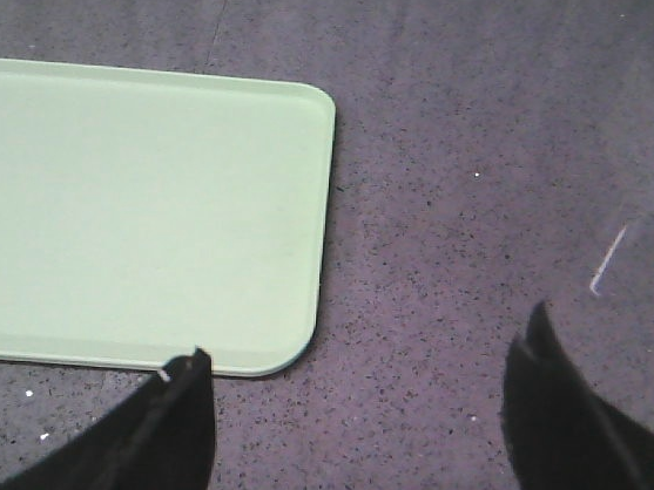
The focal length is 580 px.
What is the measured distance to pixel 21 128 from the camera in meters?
0.43

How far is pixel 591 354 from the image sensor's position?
0.34 metres

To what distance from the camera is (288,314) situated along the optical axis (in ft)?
1.12

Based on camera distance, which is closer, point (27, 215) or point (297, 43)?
point (27, 215)

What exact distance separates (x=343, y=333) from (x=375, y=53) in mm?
301

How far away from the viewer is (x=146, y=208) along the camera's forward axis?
392 millimetres

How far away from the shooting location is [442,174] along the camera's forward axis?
43.0 cm

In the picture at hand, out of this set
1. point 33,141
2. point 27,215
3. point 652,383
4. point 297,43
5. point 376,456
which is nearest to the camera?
point 376,456

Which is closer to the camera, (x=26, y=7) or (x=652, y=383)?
(x=652, y=383)

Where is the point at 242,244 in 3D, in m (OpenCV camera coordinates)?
(-0.055, 0.000, 0.376)

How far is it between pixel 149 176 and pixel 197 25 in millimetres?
209

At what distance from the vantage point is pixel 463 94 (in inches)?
19.49

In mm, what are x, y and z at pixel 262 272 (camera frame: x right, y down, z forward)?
(-40, 17, 362)

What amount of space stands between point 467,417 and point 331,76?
1.038 feet

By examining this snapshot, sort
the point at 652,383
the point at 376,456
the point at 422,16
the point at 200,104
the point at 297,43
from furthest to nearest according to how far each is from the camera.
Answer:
1. the point at 422,16
2. the point at 297,43
3. the point at 200,104
4. the point at 652,383
5. the point at 376,456

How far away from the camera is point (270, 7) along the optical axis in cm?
57.4

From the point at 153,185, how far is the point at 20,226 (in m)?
0.09

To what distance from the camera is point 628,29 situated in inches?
22.64

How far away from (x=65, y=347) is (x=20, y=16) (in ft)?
1.22

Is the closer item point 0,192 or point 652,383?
point 652,383

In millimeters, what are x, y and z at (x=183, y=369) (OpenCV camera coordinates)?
(-26, 22, 105)

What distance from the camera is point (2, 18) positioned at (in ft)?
1.76

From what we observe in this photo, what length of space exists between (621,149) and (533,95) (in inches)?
3.45
